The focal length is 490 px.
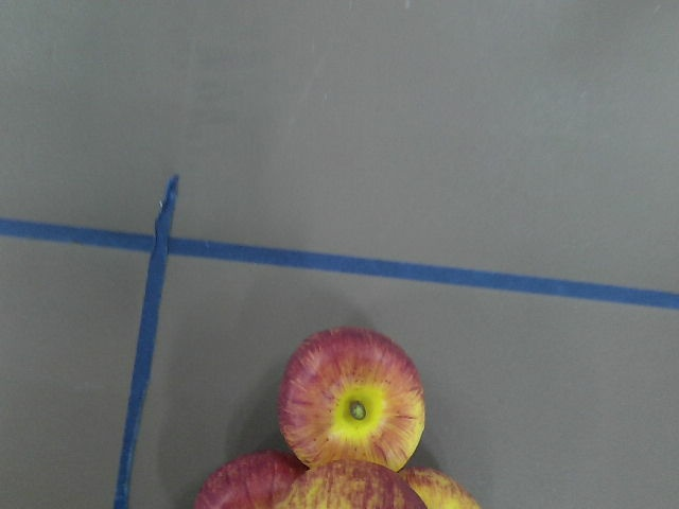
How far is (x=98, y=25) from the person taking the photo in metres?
0.293

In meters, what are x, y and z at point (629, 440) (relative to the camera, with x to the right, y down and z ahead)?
(0.165, 0.105, 0.279)

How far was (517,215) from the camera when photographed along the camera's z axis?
292mm

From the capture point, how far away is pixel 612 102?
0.304 metres

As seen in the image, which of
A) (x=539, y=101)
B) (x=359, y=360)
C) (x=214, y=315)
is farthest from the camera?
(x=539, y=101)

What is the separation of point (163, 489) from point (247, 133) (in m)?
0.204

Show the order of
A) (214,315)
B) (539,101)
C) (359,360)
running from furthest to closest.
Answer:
(539,101)
(214,315)
(359,360)

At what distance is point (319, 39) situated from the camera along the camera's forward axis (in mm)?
299

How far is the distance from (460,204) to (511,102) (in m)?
0.072

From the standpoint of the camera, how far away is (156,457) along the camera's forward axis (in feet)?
0.872

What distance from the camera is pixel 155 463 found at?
10.45 inches

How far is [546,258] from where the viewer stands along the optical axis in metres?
0.290

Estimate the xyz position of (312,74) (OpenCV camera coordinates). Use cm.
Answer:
(-1.6, -10.9, 29.6)

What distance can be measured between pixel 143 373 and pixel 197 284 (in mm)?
56

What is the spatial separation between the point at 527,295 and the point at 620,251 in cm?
6.3

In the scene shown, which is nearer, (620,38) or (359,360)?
(359,360)

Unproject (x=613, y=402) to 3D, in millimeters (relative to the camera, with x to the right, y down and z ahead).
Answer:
(157, 84, 281)

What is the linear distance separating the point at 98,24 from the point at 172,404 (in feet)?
0.744

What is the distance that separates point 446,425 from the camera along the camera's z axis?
27.5cm

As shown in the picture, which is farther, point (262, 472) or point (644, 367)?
point (644, 367)

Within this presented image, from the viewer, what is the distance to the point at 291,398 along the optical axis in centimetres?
21.6

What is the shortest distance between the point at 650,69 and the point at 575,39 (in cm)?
5.1
